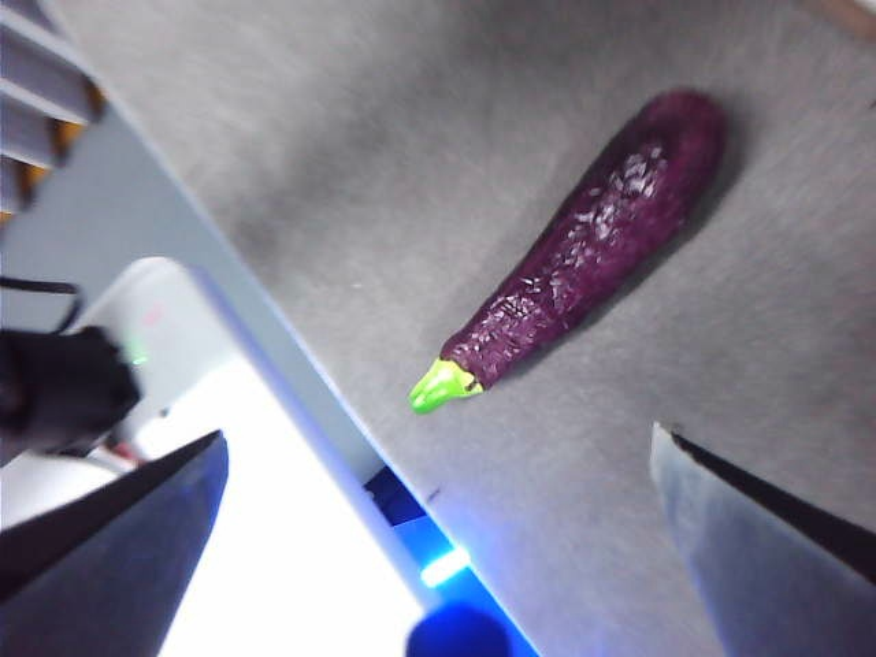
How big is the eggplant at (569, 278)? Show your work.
Actual span ~ 14.7 cm
Edge pixels: (474, 395), (713, 101)
Span in the image = sqrt((713 - 474)**2 + (395 - 101)**2) = 379 px
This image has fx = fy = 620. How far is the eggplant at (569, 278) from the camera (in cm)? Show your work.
Distance from the camera = focal length * actual span / span in the image = 620 * 14.7 / 379 = 24.0 cm
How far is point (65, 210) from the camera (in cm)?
115.7
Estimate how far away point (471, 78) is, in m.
0.301
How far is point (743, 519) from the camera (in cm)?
9.7
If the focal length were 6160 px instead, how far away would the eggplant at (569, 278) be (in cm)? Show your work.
Distance from the camera = focal length * actual span / span in the image = 6160 * 14.7 / 379 = 238.9 cm
